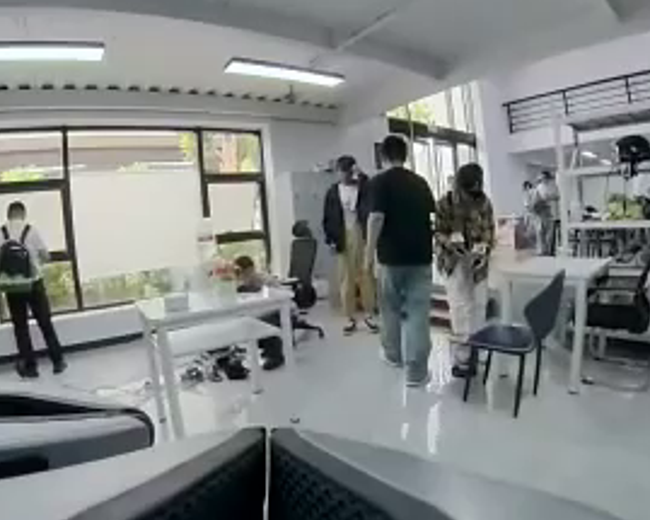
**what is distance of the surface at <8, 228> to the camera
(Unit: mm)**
2739 mm.

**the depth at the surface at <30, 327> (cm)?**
302.0 cm.

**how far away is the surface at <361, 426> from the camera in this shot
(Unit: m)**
2.006 m.

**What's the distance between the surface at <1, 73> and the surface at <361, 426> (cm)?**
429.7 cm.

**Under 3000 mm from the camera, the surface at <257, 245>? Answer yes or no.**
No.

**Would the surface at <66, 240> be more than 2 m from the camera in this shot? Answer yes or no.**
Yes.

